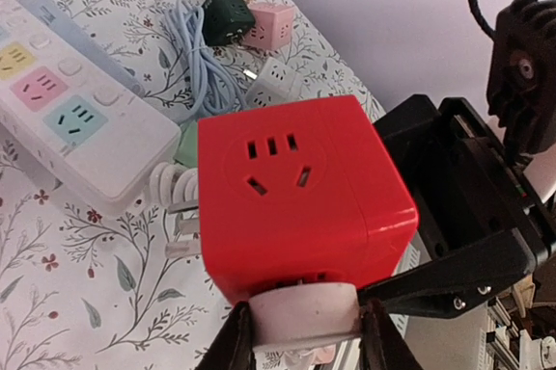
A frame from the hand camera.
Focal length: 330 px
[request] Vertical misalignment, gripper frame, to the white power strip @ column 91, row 132: how much and which way?
[reply] 1.9 cm up.
[request] Please find the distance between the white plug @ column 277, row 84 and the gripper's fingertips.
a: 52.8 cm
b: 33.2 cm
[reply] b: 33.2 cm
[request] Checking alignment with the white power strip @ column 91, row 132: does the arm go left or right?
a: right
b: left
[reply] b: left
[request] How far forward of the tool tip is the white power strip @ column 91, row 132, along the tool axis?
a: 10.6 cm
b: 5.3 cm
c: 7.5 cm
[reply] a: 10.6 cm
